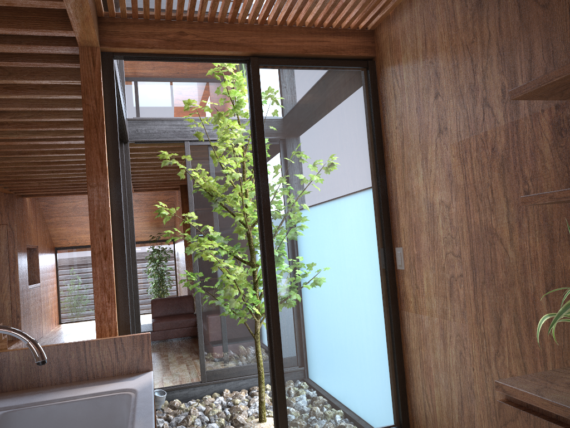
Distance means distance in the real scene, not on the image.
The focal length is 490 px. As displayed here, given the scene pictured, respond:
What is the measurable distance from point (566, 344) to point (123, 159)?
3830 mm

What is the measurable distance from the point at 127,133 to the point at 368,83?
2266 millimetres

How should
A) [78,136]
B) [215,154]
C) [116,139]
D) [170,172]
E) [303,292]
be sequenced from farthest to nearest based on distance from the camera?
[170,172]
[78,136]
[215,154]
[303,292]
[116,139]

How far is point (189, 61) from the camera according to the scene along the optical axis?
2.73 m

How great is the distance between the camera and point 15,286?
716 cm

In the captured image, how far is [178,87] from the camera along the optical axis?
15.5ft

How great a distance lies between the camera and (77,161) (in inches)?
215

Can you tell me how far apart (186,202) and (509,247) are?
21.3 ft

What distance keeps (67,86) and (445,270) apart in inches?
103

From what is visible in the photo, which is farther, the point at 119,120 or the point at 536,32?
the point at 119,120

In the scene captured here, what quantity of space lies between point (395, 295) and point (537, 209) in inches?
48.2

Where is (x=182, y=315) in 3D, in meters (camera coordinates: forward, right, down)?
(7.17, -1.61, 1.43)

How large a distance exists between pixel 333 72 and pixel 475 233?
1.31 m

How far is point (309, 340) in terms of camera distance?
275cm

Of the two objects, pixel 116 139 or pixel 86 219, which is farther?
pixel 86 219

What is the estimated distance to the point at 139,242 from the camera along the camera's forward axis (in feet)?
34.6

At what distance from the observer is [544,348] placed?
6.01 feet

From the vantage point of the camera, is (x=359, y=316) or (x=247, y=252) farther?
(x=247, y=252)

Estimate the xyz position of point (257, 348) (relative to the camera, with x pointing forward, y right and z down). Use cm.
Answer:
(372, -27, 99)

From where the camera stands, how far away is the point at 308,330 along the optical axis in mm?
2755

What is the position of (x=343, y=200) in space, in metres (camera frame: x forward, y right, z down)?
(2.88, 0.30, -0.10)

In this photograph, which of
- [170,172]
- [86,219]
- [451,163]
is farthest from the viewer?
[86,219]

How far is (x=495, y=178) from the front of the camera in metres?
2.03
